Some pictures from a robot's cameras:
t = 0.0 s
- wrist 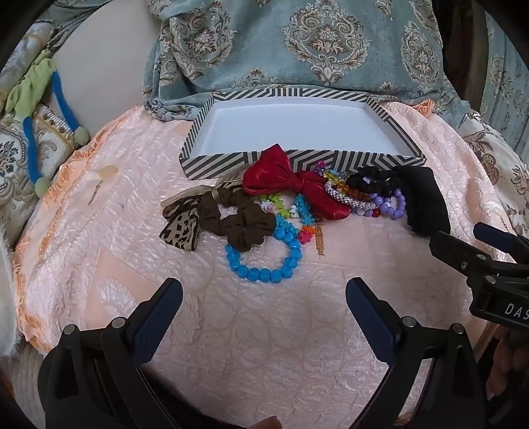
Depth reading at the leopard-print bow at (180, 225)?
187 mm

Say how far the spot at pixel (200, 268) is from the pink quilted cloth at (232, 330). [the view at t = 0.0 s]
62 mm

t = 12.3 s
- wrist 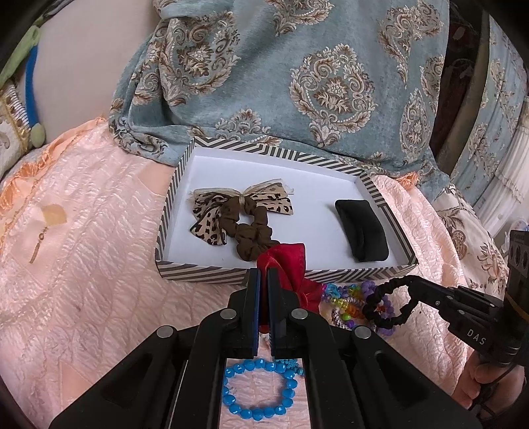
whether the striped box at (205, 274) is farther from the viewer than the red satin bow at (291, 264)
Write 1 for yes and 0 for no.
1

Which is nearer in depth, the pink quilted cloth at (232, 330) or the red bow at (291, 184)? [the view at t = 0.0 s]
the pink quilted cloth

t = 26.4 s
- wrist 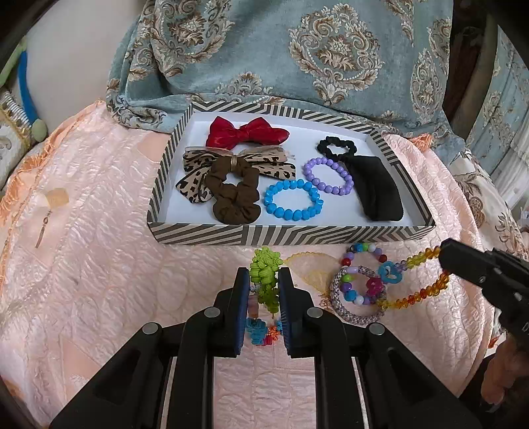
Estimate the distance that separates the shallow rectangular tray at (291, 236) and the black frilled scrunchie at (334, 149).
204 mm

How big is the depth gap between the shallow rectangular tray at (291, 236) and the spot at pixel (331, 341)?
112 mm

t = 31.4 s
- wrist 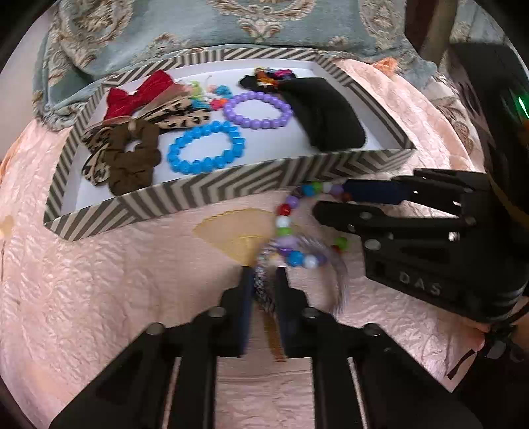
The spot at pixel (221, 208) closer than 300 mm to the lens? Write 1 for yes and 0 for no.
1

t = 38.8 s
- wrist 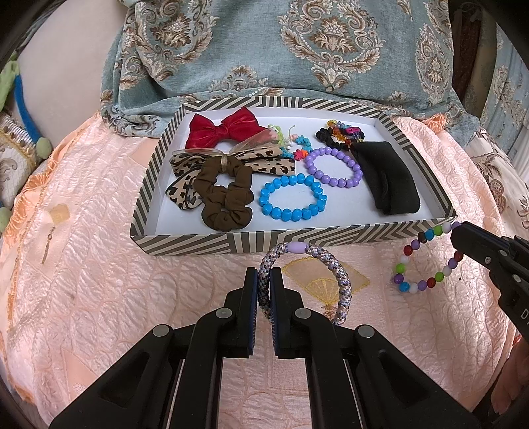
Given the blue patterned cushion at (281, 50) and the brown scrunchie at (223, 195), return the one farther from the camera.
the blue patterned cushion

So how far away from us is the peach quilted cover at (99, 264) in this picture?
143 mm

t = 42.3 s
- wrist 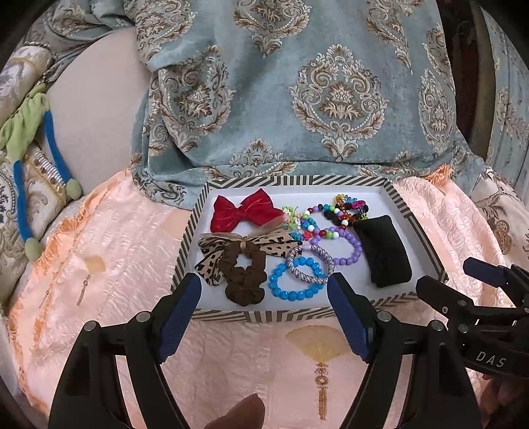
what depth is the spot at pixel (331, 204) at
309 mm

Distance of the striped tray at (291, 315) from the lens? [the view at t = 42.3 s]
177 mm

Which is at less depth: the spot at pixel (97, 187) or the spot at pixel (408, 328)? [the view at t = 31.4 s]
the spot at pixel (408, 328)

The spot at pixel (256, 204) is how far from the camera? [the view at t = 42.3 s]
301 mm

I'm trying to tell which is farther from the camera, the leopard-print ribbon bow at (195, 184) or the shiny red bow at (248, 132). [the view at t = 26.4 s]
the shiny red bow

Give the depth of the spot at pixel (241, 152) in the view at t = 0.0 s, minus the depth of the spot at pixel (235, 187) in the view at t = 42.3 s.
-132 mm

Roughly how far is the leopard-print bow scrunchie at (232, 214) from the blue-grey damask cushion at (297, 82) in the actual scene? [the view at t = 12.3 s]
322 mm

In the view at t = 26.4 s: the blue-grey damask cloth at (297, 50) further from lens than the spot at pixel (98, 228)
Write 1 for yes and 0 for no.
1

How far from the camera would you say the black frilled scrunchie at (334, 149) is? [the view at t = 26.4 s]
301 mm

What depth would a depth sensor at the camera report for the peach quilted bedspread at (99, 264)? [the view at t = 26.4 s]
137 mm

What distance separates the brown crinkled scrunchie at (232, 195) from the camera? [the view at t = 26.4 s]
189 mm

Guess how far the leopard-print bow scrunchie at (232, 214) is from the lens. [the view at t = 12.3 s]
223 mm

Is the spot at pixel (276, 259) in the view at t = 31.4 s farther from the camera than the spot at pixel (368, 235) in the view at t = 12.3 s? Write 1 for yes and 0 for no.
0

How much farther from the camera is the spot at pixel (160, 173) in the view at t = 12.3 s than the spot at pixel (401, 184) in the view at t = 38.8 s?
100 mm

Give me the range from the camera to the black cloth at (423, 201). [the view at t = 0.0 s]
169 mm

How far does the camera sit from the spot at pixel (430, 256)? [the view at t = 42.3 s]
209 mm

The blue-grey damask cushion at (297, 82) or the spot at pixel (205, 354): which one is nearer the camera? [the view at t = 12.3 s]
the spot at pixel (205, 354)

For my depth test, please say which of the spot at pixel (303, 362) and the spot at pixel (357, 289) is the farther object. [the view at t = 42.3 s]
the spot at pixel (357, 289)

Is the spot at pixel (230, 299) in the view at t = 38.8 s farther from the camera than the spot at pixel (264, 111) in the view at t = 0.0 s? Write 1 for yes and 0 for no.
0

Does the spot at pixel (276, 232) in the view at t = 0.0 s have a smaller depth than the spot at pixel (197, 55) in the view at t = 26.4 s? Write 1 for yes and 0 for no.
1

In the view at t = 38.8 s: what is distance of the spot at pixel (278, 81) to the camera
298 mm

